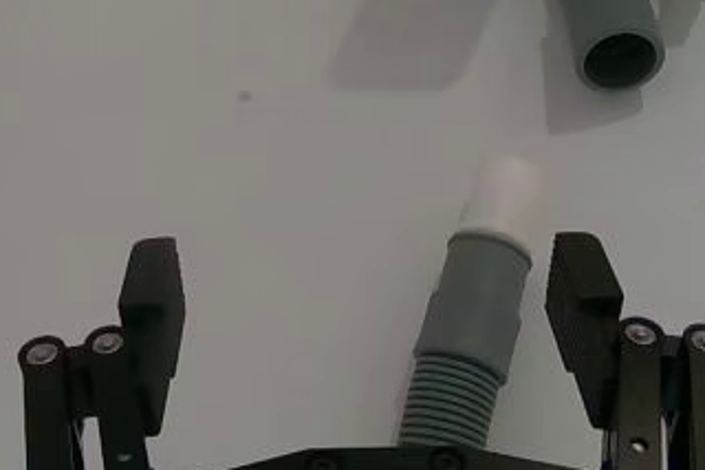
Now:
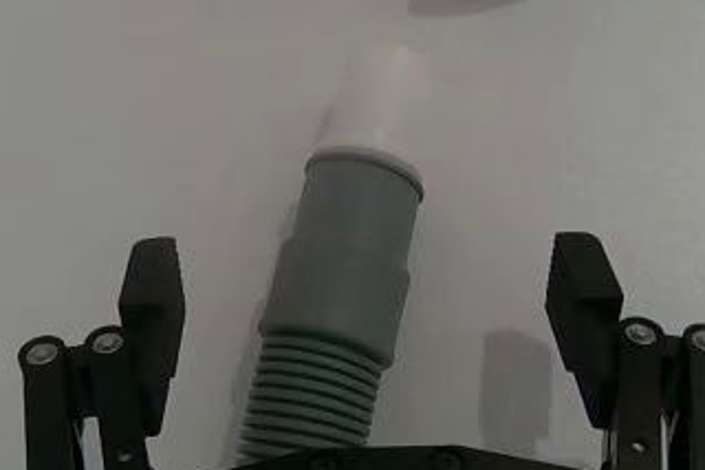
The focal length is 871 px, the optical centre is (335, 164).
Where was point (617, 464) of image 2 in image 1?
on the gripper
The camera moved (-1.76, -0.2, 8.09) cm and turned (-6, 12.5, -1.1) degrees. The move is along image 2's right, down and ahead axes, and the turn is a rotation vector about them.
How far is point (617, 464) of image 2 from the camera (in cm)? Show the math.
Match in image 1: it moves with the camera, so can't triangulate
Estimated depth ~ 12.0 cm
